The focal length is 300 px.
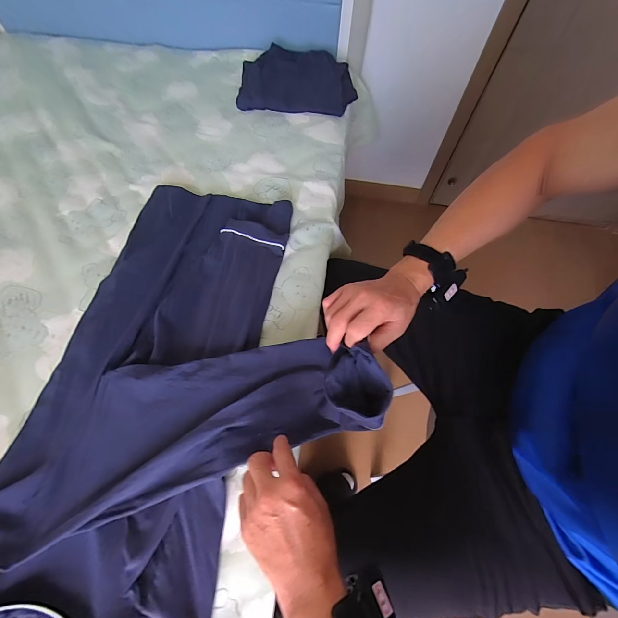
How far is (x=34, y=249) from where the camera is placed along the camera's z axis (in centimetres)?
59.2

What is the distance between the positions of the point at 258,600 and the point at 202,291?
0.435 metres

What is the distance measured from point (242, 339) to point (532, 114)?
1.539 metres

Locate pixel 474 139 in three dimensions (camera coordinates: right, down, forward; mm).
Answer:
(717, -736, 1300)

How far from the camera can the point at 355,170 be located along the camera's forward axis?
53.60 inches

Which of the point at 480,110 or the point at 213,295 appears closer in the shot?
the point at 213,295

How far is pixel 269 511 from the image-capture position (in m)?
0.303

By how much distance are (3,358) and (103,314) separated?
0.561ft

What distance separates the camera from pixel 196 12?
1011 millimetres

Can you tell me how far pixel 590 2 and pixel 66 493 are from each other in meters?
1.743

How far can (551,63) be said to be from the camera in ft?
3.531

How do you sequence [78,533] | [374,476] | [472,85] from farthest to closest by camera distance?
[472,85]
[374,476]
[78,533]

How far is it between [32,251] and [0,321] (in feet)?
0.503

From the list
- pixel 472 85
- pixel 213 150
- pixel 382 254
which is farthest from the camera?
pixel 382 254

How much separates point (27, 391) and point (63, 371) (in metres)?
0.065

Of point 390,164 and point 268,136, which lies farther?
point 390,164

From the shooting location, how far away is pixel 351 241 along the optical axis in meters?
1.620

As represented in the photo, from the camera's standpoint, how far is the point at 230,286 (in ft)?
1.769

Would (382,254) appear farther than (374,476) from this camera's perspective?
Yes

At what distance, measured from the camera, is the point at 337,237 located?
2.158 feet

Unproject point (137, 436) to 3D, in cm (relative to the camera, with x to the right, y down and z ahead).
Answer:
(-22.8, 16.9, 39.8)

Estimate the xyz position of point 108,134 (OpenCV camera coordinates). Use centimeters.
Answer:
(-50.1, -43.7, 75.2)

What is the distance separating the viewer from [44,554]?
13.72 inches
